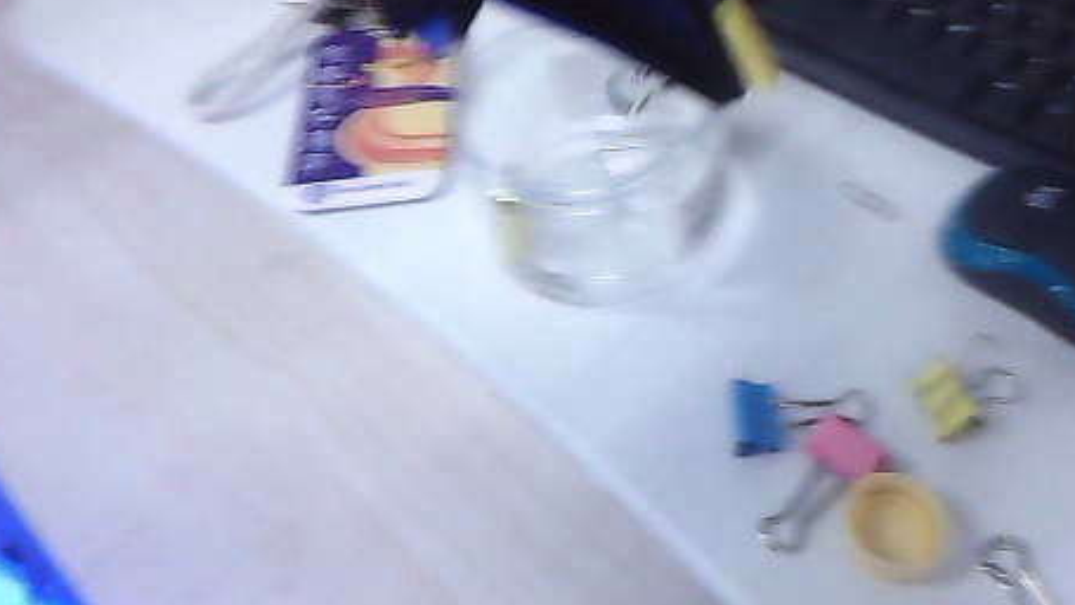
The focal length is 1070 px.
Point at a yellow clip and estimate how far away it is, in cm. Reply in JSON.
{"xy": [946, 395], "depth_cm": 36.7}
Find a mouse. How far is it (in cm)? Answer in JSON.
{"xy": [1059, 246], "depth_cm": 37.1}
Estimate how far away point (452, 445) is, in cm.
44.7
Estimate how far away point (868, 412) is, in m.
0.375
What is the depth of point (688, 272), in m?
0.420
